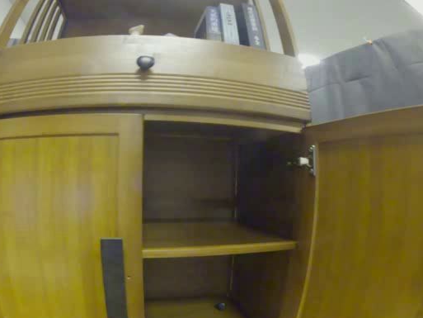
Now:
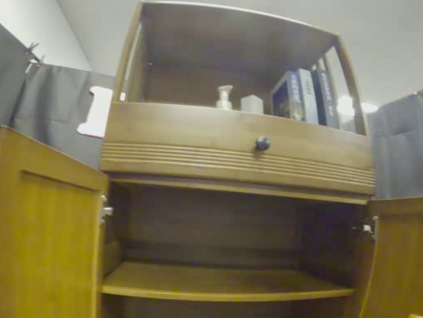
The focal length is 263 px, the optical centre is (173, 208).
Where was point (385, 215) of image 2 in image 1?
moved
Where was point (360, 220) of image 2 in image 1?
moved
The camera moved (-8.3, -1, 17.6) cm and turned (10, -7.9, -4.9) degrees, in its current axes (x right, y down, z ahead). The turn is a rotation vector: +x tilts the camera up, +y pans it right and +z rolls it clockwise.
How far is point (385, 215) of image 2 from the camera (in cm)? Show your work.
Same point in image 1: it moved, so can't triangulate
Estimated depth ~ 7.8 cm
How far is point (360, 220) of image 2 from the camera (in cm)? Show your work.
Same point in image 1: it moved, so can't triangulate
Estimated depth ~ 9.5 cm
